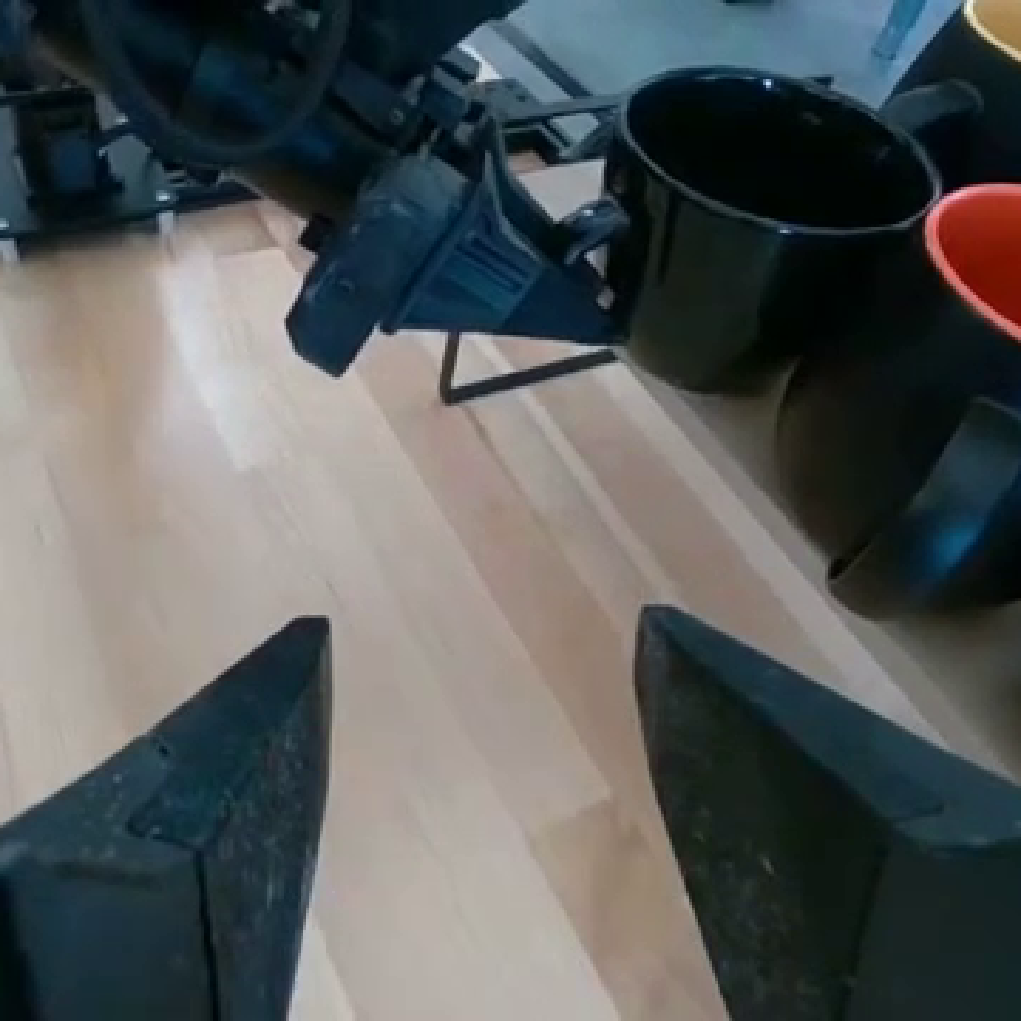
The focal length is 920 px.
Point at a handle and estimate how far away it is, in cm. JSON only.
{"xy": [894, 571], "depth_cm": 25.7}
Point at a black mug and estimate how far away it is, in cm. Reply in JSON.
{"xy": [1002, 409], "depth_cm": 23.1}
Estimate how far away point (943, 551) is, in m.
0.24
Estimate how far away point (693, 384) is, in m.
0.34
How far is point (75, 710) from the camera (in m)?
0.41
